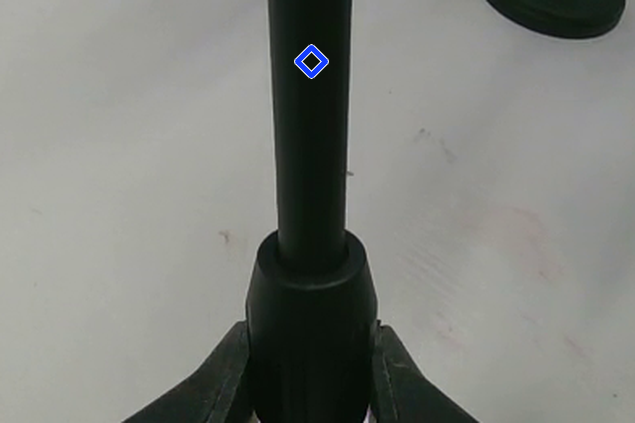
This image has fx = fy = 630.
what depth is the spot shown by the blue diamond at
I'd estimate 84 mm.
